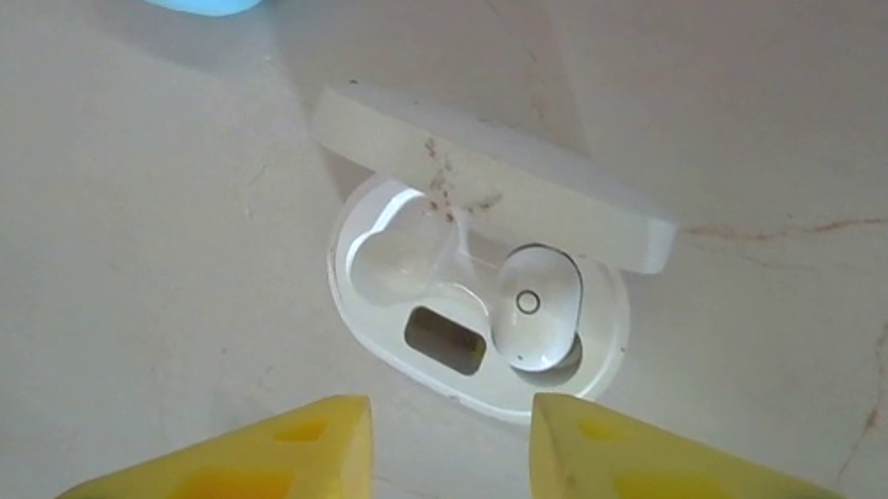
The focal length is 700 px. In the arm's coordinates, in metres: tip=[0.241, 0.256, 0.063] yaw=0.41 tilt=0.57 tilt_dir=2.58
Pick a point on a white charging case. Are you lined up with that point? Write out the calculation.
White charging case: pixel (393, 350)
Spot straight below the gripper: (511, 370)
Offset right in the image ≈ -0.023 m
Offset up in the image ≈ 0.000 m
Image right, in the arm's axes = (cos(yaw), sin(yaw)) = (cos(0.41), sin(0.41)) = (0.917, 0.399)
Image up, in the arm's axes = (-sin(yaw), cos(yaw)) = (-0.399, 0.917)
Move = offset right × image right + offset up × image up = -0.023 × (0.917, 0.399) + 0.000 × (-0.399, 0.917) = (-0.021, -0.009) m
Target = tip + move = (0.241, 0.256) + (-0.021, -0.009) = (0.220, 0.247) m
Length of the move = √((-0.021)² + (-0.009)²) = 0.023 m
Lined up (within 0.02 m)? 0.023 ≥ 0.02, so no
